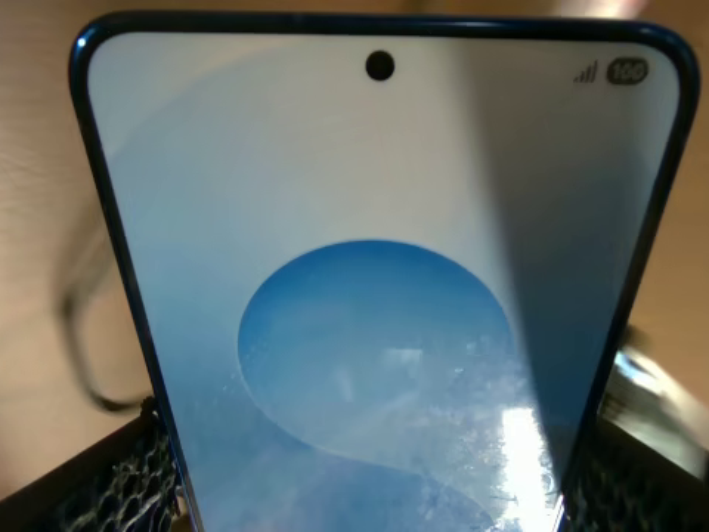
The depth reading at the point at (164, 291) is seven centimetres.
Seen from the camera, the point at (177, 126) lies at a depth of six centimetres.
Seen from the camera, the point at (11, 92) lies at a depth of fourteen centimetres.
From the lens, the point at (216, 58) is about six centimetres away.
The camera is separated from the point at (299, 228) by seven centimetres.
